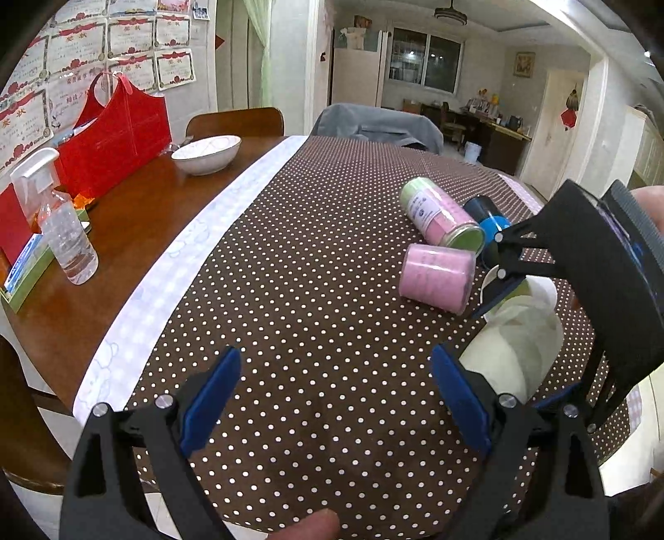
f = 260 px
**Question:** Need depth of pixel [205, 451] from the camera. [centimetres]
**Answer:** Around 14.0cm.

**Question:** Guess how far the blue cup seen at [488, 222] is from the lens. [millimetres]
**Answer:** 294mm.

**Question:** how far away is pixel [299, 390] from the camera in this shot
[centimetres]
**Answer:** Roughly 18.7cm from the viewpoint.

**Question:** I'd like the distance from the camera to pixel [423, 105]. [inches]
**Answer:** It's roughly 144.6in from the lens.

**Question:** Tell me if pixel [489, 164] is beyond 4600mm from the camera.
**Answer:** No

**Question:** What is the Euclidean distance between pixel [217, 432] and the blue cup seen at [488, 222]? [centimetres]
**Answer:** It comes to 37.9cm.

